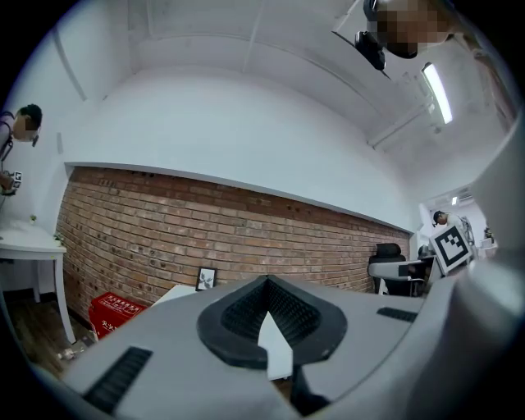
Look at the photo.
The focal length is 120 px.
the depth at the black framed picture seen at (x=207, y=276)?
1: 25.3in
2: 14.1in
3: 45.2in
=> 1
